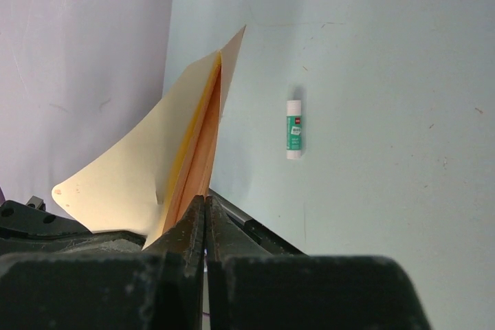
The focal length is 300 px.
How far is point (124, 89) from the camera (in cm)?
68.2
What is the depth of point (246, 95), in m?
0.489
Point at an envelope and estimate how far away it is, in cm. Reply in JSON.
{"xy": [131, 192], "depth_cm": 15.2}
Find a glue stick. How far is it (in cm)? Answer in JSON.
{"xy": [293, 104], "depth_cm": 40.3}
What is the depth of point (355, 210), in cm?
36.9
